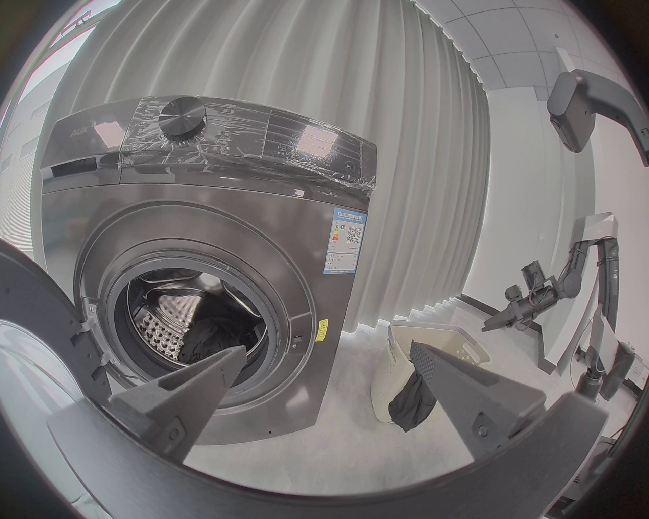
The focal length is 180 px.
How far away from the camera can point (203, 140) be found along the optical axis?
0.514ft

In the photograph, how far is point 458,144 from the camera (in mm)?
1036

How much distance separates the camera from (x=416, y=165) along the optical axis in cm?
87.1

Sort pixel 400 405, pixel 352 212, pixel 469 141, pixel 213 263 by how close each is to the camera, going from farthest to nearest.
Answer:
pixel 469 141, pixel 400 405, pixel 352 212, pixel 213 263

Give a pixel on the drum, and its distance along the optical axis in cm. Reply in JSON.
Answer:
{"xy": [210, 334], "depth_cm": 43.0}

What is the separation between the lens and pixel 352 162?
9.80 inches

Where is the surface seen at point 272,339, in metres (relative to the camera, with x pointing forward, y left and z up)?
(0.292, 0.093, -0.145)

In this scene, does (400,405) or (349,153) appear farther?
(400,405)

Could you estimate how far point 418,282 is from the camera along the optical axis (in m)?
1.228

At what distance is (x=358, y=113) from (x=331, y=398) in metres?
1.226

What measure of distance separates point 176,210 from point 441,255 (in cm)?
159.8

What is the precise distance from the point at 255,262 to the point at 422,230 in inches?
45.20

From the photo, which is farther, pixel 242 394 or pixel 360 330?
pixel 360 330

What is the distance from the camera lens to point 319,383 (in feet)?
1.259

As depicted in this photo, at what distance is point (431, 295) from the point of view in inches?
58.86

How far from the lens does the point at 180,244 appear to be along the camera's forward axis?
0.196 metres

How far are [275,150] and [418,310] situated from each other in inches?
65.01

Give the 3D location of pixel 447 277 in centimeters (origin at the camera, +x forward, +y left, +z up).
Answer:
(152.0, -122.0, -18.0)
